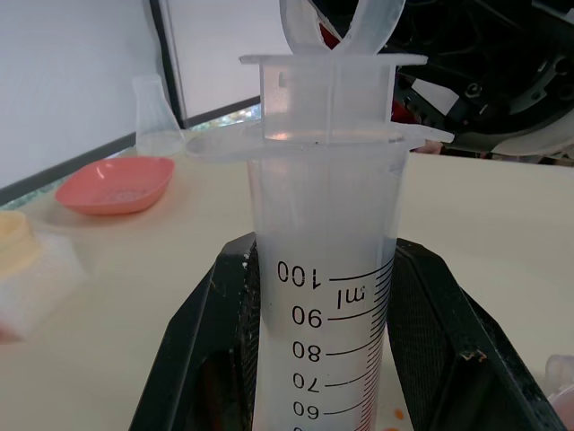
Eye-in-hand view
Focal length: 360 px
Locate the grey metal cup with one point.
The camera can't see the grey metal cup from here.
